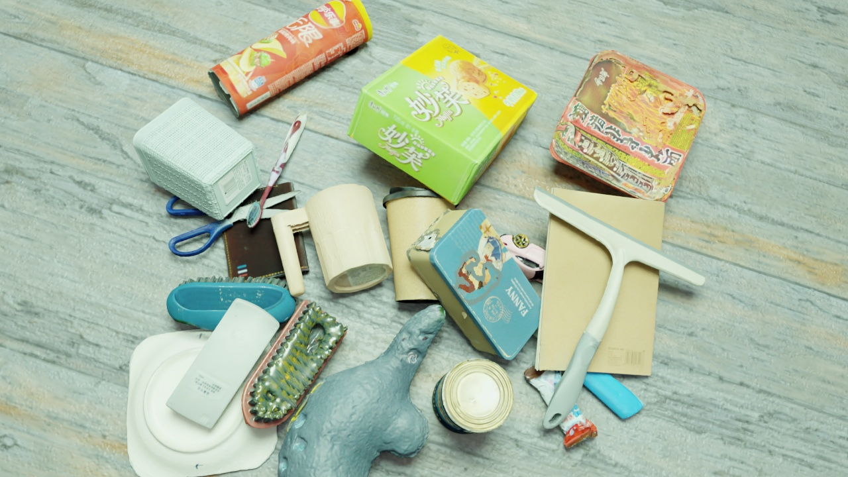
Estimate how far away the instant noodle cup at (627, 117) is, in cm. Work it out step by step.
Opposite edges: (570, 98), (687, 153)
Actual size parallel to the image plane ≈ 17.0 cm
Size in pixels = √((687 - 570)² + (153 - 98)²) = 129 px
Focal length ≈ 610 px
Depth = focal length · actual size / size in pixels = 610 · 17.0 / 129 = 80.4 cm
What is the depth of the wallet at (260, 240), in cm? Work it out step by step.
Opposite edges: (277, 183), (276, 278)
Actual size parallel to the image plane ≈ 11.7 cm
Size in pixels = √((277 - 276)² + (278 - 183)²) = 95 px
Depth = focal length · actual size / size in pixels = 610 · 11.7 / 95 = 75.1 cm
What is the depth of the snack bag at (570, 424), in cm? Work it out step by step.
Opposite edges: (531, 366), (576, 444)
Actual size parallel to the image plane ≈ 10.5 cm
Size in pixels = √((576 - 531)² + (444 - 366)²) = 90 px
Depth = focal length · actual size / size in pixels = 610 · 10.5 / 90 = 71.2 cm
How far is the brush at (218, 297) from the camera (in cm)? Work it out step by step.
Opposite edges: (166, 310), (292, 297)
Actual size parallel to the image plane ≈ 14.3 cm
Size in pixels = √((292 - 166)² + (310 - 297)²) = 127 px
Depth = focal length · actual size / size in pixels = 610 · 14.3 / 127 = 68.7 cm
